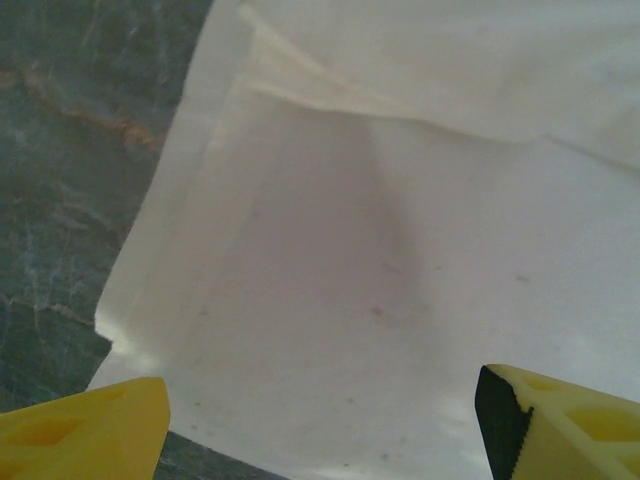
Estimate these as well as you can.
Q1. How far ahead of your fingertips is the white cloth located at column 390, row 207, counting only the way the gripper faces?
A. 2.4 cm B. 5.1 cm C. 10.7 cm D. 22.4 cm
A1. B

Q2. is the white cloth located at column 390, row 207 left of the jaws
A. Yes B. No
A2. B

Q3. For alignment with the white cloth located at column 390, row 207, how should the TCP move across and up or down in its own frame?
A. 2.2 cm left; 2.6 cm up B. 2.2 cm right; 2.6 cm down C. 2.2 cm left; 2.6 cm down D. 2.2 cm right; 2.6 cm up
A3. D

